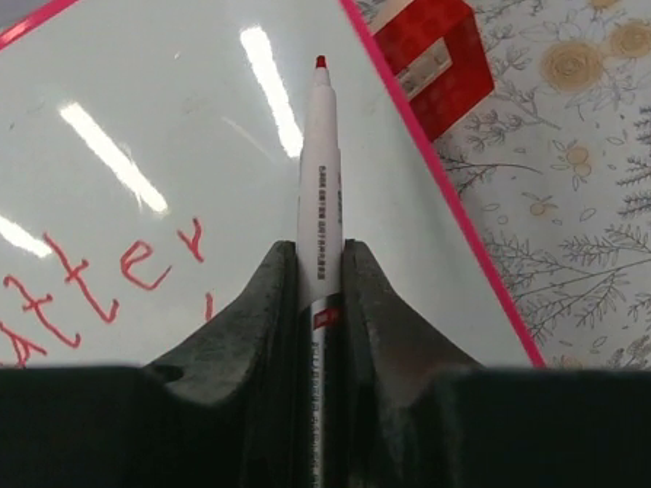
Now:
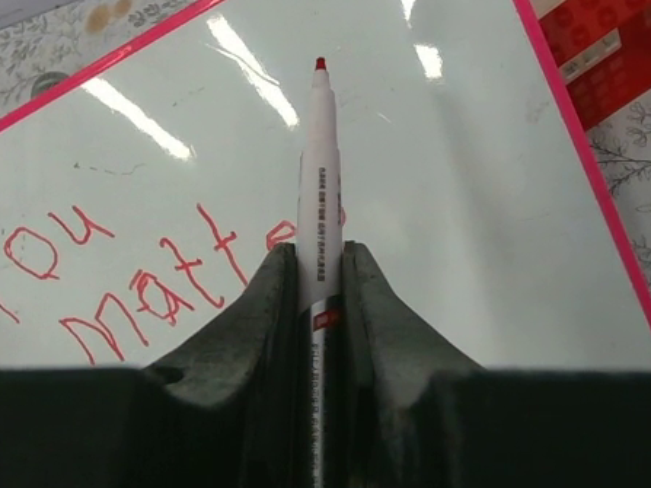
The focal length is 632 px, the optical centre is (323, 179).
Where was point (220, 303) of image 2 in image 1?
[81, 341]
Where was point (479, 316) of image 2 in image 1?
hidden
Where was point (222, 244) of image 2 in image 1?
[73, 274]
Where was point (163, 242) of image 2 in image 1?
[8, 281]
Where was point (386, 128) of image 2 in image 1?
[231, 133]
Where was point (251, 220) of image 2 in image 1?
[103, 244]
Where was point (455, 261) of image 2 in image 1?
hidden
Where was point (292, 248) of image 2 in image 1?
on the gripper
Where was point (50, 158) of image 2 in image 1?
out of view
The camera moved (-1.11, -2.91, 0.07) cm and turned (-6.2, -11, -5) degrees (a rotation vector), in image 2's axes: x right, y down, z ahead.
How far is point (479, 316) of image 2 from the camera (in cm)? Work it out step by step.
Same point in image 1: hidden, so can't triangulate
Depth by eye ≈ 30.0 cm
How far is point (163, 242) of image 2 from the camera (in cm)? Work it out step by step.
Same point in image 1: (8, 281)
Lens distortion: small
Without the rotation = (8, 281) rotated by (6.2, 11, 5) degrees = (146, 186)
Disparity in y = 186 - 242 = -56 px
Pixels from centre = 186 - 179 = 7 px
Depth = (focal length · move down - pixels from centre · move ahead) / disparity = (632 · (-2.91) - 7 · 0.07) / (-56) = (-1839.12 - 0.49) / (-56) = -1839.61 / (-56) = 32.9 cm
